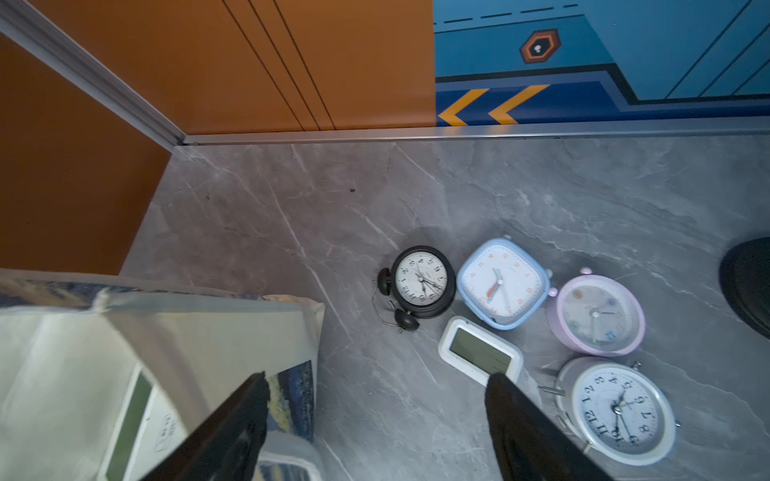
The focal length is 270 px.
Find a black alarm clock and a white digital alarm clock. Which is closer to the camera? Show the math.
Black alarm clock: at (418, 279), depth ≈ 35.8 cm
White digital alarm clock: at (482, 354), depth ≈ 31.8 cm
Compare the depths: 31.8 < 35.8
Closer to the camera: white digital alarm clock
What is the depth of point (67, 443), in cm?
25.5
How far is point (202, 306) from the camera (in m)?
0.193
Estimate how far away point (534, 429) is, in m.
0.068
